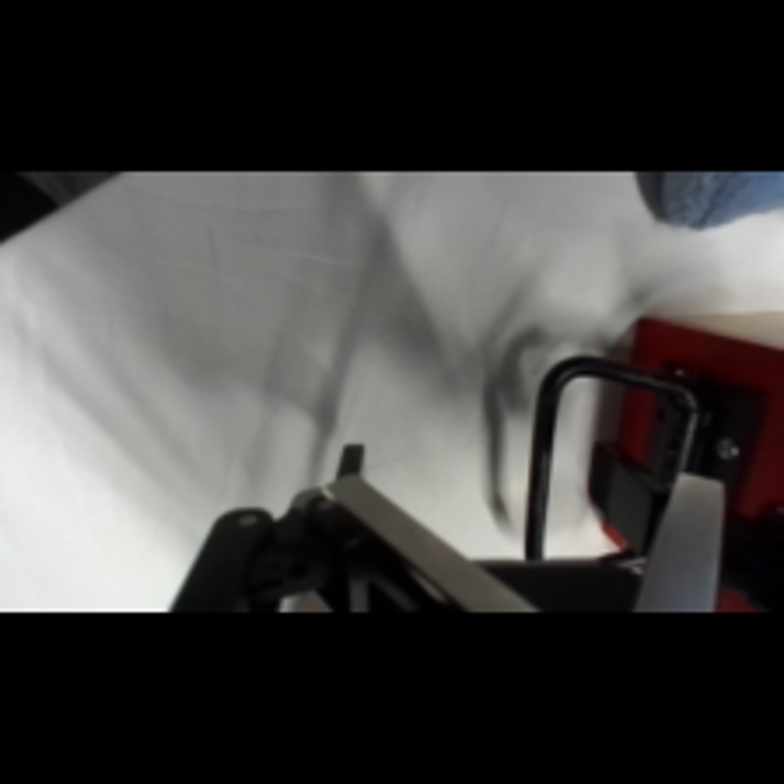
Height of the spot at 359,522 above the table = 10 centimeters
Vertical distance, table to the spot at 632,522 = 8 centimeters
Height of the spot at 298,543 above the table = 9 centimeters
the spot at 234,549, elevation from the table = 10 centimeters
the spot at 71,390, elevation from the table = 0 centimeters
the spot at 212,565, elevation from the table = 10 centimeters
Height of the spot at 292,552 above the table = 10 centimeters
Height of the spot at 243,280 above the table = 0 centimeters
